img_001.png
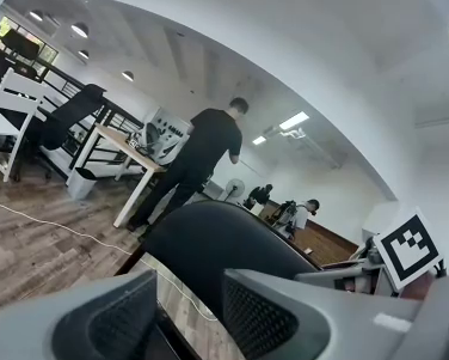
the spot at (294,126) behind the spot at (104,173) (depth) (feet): 5.6
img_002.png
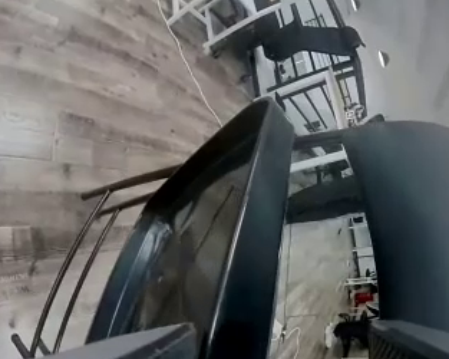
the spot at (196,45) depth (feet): 4.8
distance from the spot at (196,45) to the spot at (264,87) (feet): 2.9
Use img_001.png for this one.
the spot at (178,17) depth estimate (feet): 5.2
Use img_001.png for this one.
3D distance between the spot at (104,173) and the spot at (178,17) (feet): 7.5
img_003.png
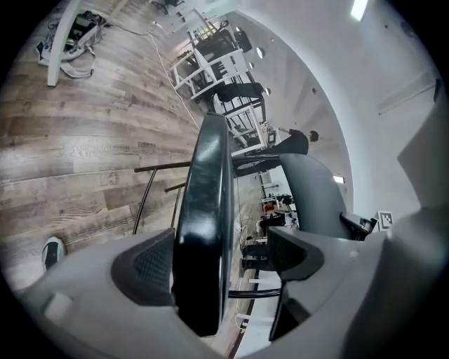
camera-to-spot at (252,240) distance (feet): 7.6
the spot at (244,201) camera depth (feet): 8.0
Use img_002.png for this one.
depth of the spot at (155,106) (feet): 3.5
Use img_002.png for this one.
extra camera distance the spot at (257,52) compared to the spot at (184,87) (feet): 3.0
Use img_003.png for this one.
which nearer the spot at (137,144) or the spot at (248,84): spot at (137,144)
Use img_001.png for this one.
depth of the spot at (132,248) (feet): 4.8
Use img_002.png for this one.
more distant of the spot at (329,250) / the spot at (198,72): spot at (329,250)
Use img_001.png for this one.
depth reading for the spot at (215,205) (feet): 1.1
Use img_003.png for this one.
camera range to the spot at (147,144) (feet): 2.1
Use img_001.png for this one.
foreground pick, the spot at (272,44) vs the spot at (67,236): spot at (67,236)
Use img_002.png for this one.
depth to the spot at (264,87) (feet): 6.9
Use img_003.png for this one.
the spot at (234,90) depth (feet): 4.9
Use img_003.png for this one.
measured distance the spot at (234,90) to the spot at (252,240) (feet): 10.5
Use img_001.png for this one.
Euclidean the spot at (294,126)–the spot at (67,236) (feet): 14.3
